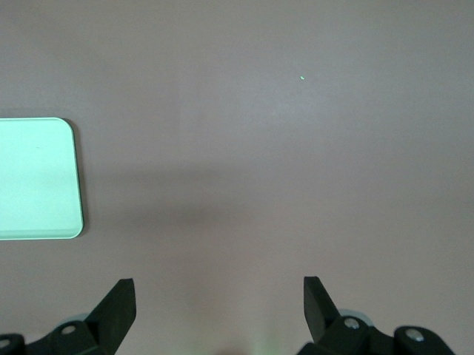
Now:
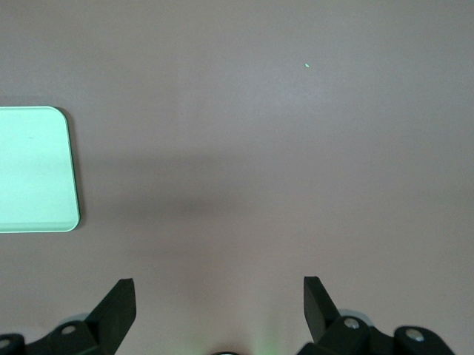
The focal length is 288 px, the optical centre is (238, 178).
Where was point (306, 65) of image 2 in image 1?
[302, 77]
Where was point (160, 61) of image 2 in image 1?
[162, 74]
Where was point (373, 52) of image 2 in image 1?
[364, 65]
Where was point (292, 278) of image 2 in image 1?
[292, 281]
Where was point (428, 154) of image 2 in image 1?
[420, 161]
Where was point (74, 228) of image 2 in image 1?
[77, 235]
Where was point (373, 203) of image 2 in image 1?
[368, 209]
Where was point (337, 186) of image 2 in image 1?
[333, 192]
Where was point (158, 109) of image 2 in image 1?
[160, 119]
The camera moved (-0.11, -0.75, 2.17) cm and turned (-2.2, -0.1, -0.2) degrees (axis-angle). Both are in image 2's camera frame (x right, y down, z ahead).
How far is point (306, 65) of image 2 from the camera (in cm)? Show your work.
In image 1: (302, 77)
Lens distortion: small
With the camera's turn undone = (302, 77) rotated by (2.2, 0.1, 0.2) degrees = (304, 65)
Shift in x = 304 − 306 = -2 px, too small to triangulate
Estimated depth ≈ 55.4 cm
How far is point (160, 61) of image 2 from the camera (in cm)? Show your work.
In image 1: (162, 74)
Lens distortion: small
With the camera's turn undone = (162, 74) rotated by (2.2, 0.1, 0.2) degrees = (162, 61)
Shift in x = 162 − 160 = 2 px, too small to triangulate
Estimated depth ≈ 55.3 cm
